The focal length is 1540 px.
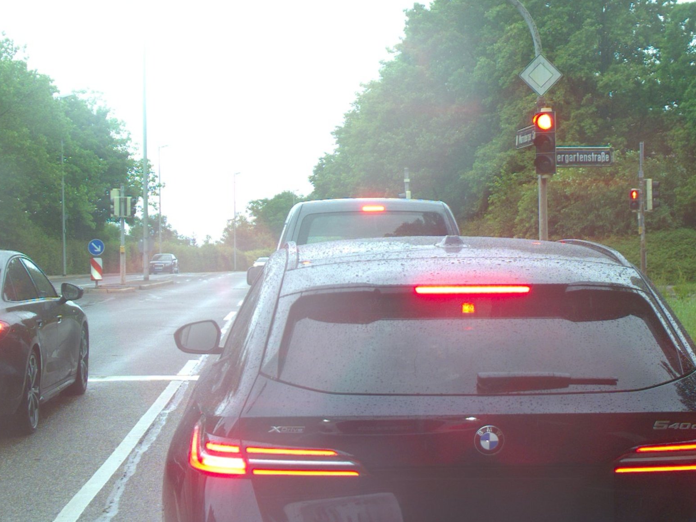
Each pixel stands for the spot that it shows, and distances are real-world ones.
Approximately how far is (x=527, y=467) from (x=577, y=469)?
13cm

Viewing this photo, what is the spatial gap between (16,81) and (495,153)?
30.8 meters

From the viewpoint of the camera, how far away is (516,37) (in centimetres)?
6340

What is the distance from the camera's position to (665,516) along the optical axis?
4.21m

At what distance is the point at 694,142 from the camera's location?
52905 mm

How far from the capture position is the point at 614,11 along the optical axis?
2347 inches

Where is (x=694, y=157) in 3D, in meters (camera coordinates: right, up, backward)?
(11.69, 3.48, -52.18)

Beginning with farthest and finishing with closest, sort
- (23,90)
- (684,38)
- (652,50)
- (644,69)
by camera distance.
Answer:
(23,90) > (652,50) > (644,69) > (684,38)

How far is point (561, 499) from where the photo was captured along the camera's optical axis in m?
4.17

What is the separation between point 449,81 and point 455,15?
9.39 feet

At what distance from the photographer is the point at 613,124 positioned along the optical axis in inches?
2263

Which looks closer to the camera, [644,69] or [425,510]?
[425,510]

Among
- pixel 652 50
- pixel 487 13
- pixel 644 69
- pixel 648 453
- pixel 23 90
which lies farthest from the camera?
pixel 23 90

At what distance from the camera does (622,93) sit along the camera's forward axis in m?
57.7

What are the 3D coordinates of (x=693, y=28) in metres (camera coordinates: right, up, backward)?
(11.73, 7.85, -52.51)

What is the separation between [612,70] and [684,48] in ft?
51.1

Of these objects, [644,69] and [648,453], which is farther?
[644,69]

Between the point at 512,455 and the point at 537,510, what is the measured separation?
0.16 meters

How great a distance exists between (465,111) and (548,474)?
62.1 metres

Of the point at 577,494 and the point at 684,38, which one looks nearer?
the point at 577,494

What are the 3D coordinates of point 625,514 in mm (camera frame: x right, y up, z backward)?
(741, -673, -4133)

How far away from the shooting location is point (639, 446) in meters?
4.15

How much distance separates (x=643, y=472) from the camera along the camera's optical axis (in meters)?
4.27
